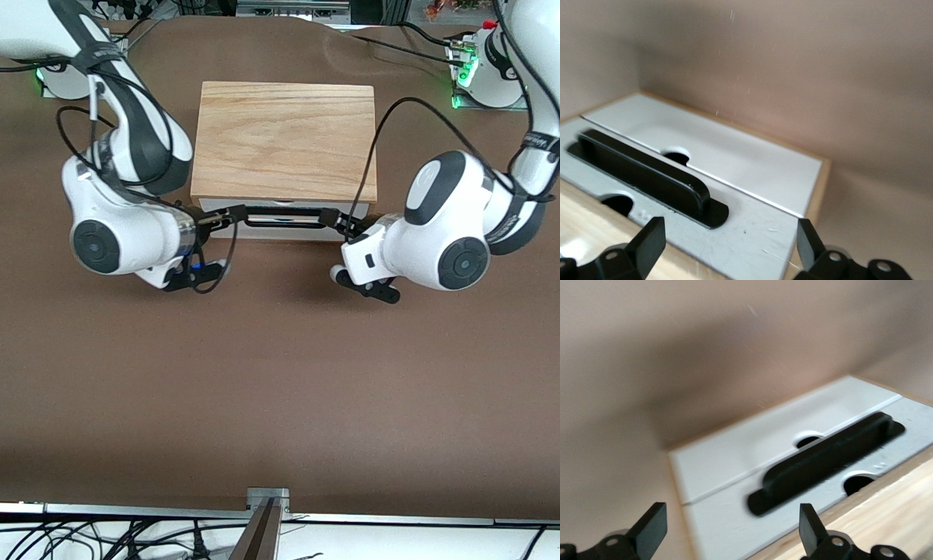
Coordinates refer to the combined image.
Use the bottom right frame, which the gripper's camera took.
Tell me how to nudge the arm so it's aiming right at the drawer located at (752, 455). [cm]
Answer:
right by 1.6 / up by 0.8
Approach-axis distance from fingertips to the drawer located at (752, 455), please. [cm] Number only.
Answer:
13.1
